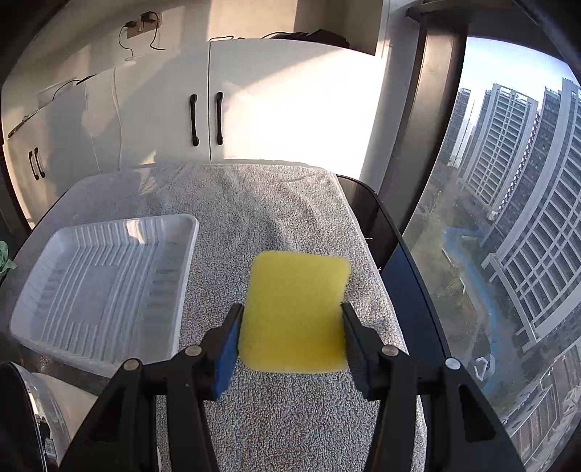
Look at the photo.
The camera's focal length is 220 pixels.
Left/right direction to push the yellow sponge to the white tray at (104, 292): left.
the depth move for the white tray at (104, 292) to reach the yellow sponge, relative to the camera, is closer
